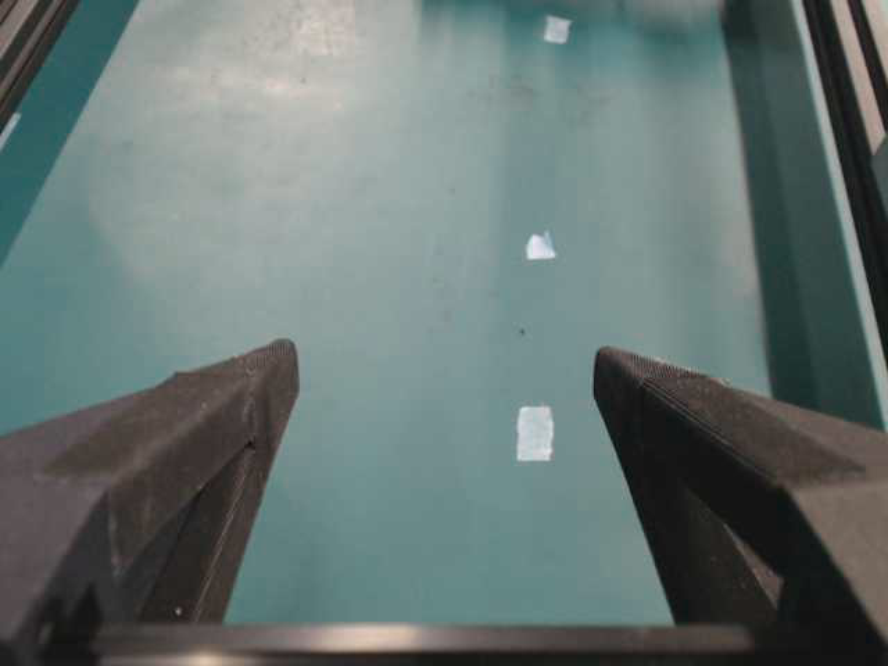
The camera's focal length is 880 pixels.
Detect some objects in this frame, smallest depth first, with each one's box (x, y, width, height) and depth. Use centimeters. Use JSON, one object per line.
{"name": "white tape piece", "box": [518, 405, 36, 57], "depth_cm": 25.8}
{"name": "white tape piece", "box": [526, 230, 30, 31], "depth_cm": 29.9}
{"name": "white tape piece", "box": [544, 15, 28, 29], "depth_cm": 37.2}

